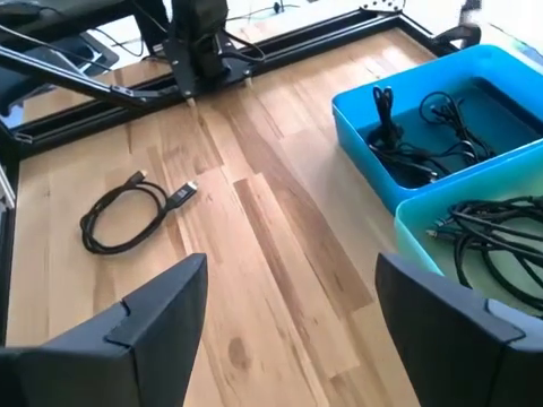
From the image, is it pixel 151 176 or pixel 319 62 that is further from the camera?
pixel 319 62

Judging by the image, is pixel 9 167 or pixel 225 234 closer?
pixel 225 234

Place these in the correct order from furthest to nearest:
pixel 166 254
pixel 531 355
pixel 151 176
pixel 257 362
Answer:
pixel 151 176
pixel 166 254
pixel 257 362
pixel 531 355

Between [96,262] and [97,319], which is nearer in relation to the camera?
[97,319]

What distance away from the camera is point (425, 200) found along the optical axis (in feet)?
1.301

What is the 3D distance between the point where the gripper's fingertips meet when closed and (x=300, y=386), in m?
0.292

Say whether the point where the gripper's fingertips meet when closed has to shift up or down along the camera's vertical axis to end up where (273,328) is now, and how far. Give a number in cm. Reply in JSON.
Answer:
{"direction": "down", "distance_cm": 11.5}

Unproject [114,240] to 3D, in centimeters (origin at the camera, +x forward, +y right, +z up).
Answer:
(48.7, -21.1, -4.9)

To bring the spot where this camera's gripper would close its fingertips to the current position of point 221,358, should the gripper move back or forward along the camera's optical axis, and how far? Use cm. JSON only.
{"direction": "forward", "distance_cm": 26.9}

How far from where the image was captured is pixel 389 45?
67.1 centimetres

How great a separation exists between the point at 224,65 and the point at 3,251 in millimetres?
449

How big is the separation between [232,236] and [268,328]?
0.127 m

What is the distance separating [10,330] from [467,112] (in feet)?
2.197

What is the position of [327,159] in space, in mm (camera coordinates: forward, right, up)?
(525, 79, 62)

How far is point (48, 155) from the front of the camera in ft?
2.020

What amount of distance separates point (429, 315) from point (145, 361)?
0.190 feet

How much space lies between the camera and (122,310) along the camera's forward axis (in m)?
0.068

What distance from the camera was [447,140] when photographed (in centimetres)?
51.1

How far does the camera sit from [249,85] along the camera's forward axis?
0.656 m

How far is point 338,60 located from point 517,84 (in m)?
0.285

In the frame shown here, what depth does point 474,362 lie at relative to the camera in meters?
0.066

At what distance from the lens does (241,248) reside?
456 mm

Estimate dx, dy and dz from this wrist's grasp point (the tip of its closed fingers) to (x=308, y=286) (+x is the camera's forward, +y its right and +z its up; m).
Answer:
(0.305, 0.033, -0.075)

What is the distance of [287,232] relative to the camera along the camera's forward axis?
1.512 ft

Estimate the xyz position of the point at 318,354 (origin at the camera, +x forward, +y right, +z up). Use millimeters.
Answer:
(370, 47, -152)

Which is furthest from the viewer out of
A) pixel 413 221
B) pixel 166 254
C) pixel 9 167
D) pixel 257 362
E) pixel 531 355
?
pixel 9 167

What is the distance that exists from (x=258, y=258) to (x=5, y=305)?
0.324 m
